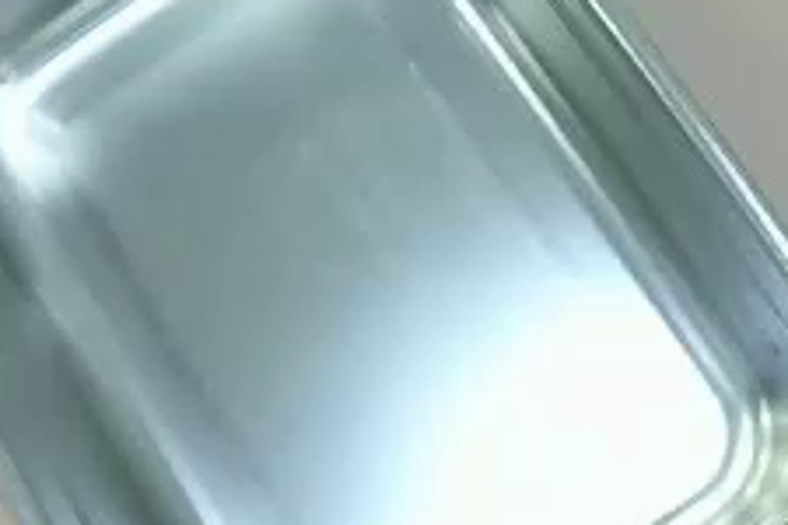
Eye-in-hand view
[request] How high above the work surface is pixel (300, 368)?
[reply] Its height is 0.0 cm.
